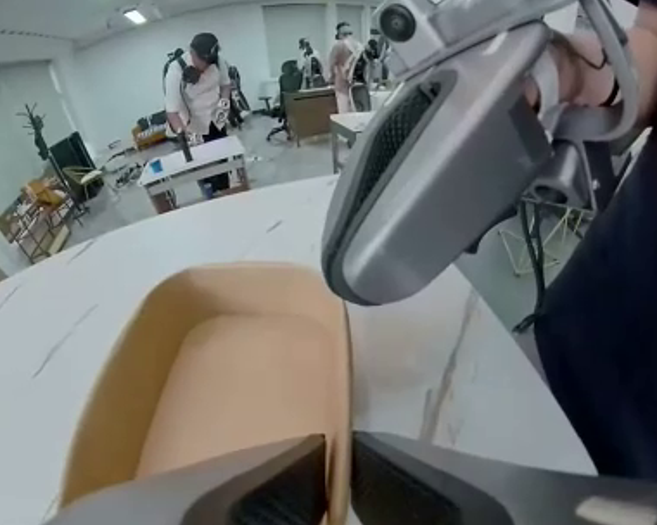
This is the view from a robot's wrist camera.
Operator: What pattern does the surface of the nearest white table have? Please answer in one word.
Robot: Marbled
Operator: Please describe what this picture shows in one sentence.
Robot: A gripper's jaws grasp the rim of an empty tan tray on a white table, with another grey gripper device nearby and several people at desks in the room behind.
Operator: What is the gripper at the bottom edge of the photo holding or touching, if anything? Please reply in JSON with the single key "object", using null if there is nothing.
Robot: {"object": "tan tray"}
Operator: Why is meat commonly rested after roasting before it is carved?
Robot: Resting allows the meat to retain more of its juices when it is cut.
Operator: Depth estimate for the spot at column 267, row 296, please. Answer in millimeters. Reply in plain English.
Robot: It's roughly 132 mm from the lens.
